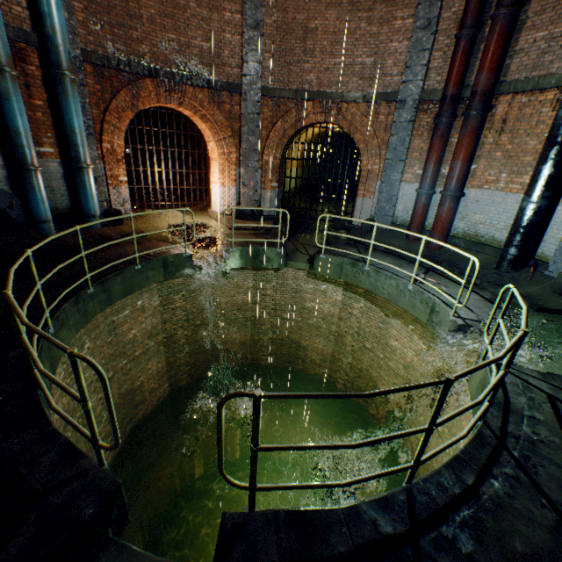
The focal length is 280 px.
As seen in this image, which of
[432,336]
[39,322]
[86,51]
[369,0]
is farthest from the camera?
[369,0]

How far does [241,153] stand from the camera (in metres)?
10.7

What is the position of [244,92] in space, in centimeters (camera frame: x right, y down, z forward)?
(-129, -669, 998)

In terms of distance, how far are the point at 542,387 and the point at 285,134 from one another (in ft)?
34.5

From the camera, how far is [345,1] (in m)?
9.10

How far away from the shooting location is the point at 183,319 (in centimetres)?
903

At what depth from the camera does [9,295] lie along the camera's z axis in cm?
272

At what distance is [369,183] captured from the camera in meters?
10.6

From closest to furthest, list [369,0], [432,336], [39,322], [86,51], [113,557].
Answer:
[113,557] < [39,322] < [432,336] < [86,51] < [369,0]

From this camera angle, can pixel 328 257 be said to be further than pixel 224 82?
No

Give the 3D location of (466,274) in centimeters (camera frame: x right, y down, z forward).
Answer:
(353, -13, 534)

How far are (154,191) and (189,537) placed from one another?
61.3ft

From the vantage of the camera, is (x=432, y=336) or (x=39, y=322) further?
(x=432, y=336)

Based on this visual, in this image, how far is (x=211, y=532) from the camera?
11.2m

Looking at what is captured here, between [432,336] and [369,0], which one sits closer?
[432,336]

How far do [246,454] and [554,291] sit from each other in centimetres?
1323

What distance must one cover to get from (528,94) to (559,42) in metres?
1.04

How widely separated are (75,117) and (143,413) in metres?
8.58

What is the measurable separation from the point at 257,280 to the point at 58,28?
810 cm

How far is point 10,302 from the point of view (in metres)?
2.63

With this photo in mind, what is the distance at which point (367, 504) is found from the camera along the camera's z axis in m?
2.38

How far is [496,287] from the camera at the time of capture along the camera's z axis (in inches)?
275

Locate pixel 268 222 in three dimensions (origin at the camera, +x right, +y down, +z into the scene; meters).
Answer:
(-0.52, -2.38, 11.43)
